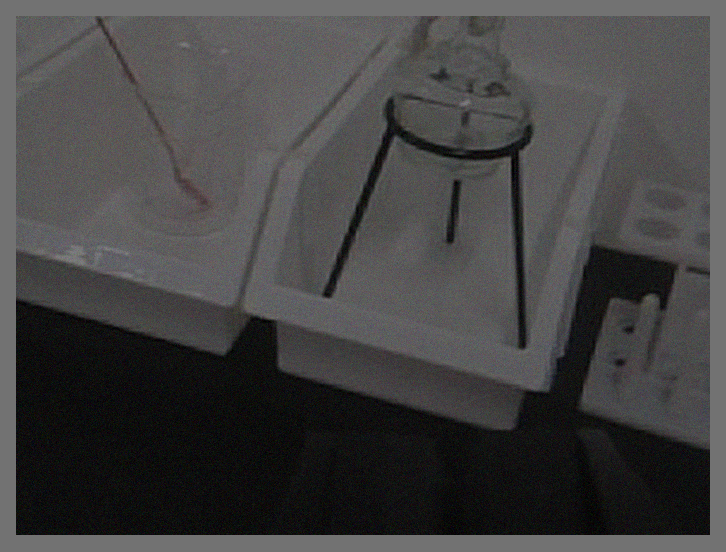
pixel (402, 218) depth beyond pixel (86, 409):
5.5 inches
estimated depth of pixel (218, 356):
25.7 inches
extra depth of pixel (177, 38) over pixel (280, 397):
5.4 inches
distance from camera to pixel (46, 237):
24.5 inches
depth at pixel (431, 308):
27.9 inches
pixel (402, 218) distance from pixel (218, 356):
6.5 inches
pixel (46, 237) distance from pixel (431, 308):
8.8 inches
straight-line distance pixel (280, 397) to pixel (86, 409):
3.8 inches
